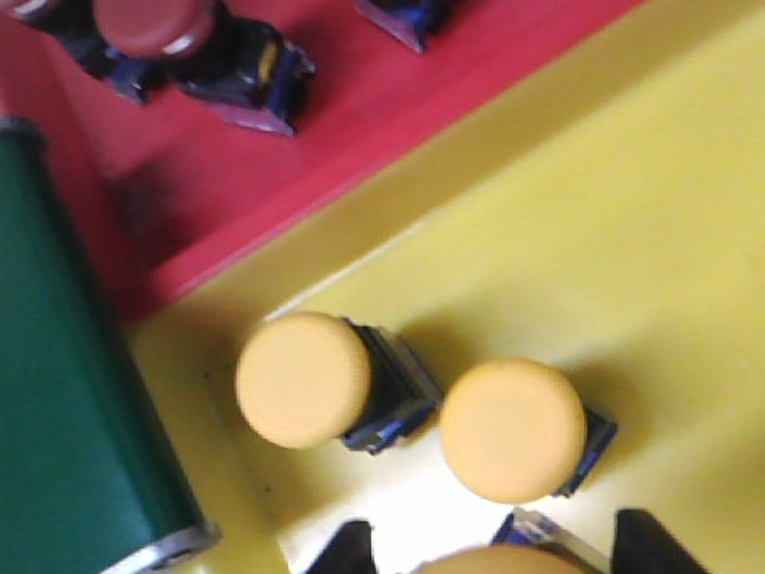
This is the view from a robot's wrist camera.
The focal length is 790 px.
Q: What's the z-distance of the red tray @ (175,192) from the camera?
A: Roughly 31.6cm.
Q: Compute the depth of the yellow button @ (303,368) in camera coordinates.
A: Roughly 21.5cm.
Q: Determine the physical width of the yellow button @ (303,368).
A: Roughly 3.9cm.
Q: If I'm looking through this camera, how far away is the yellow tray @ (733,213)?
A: Roughly 26.8cm.
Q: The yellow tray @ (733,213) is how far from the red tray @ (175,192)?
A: Roughly 21.4cm.
